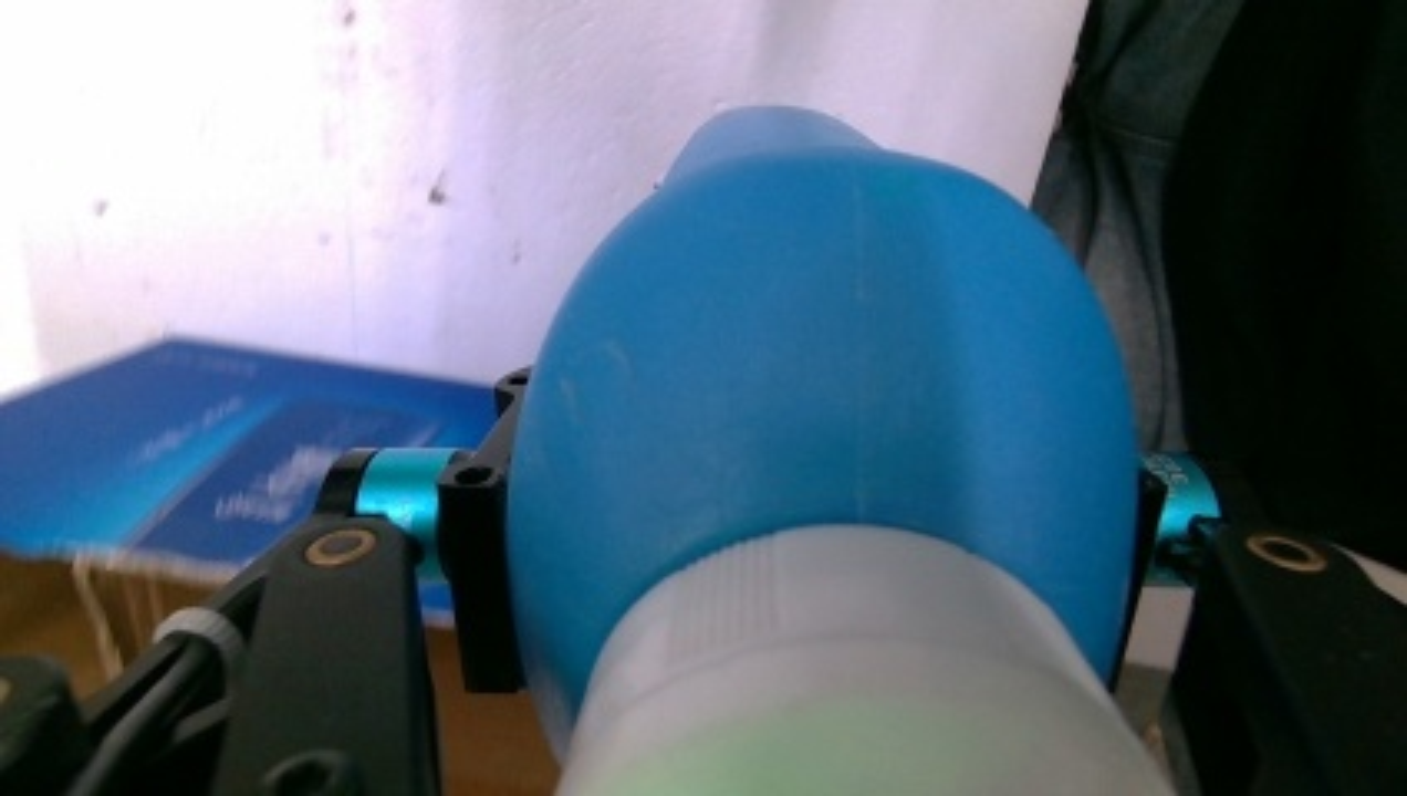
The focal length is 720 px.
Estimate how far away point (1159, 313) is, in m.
0.391
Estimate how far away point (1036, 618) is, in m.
0.064
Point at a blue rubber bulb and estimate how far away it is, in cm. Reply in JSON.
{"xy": [827, 356], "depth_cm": 7.5}
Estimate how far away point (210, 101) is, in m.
0.302
